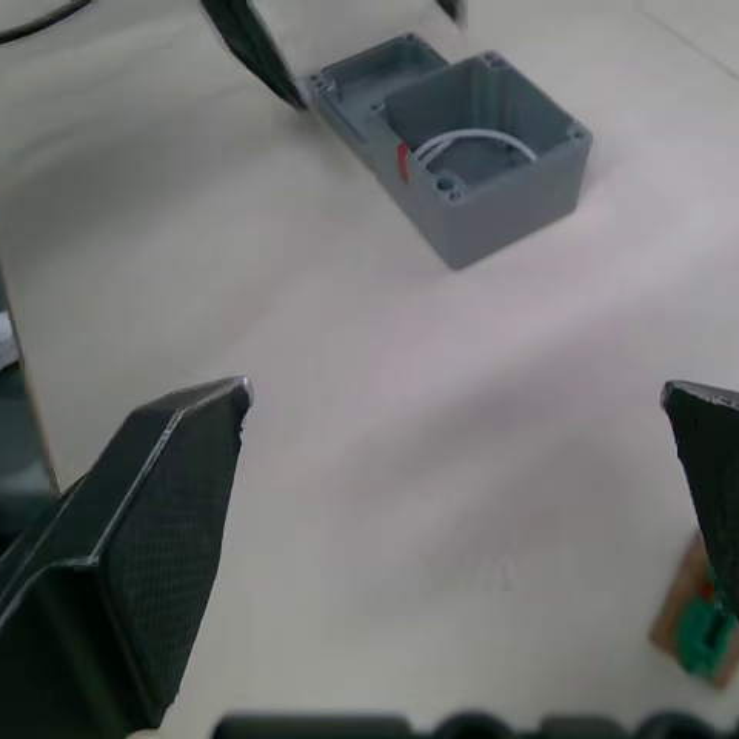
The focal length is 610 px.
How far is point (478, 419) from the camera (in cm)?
22.5
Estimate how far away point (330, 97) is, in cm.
31.4
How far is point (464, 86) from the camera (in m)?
0.296
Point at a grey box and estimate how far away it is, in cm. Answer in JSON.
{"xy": [478, 196], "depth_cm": 24.0}
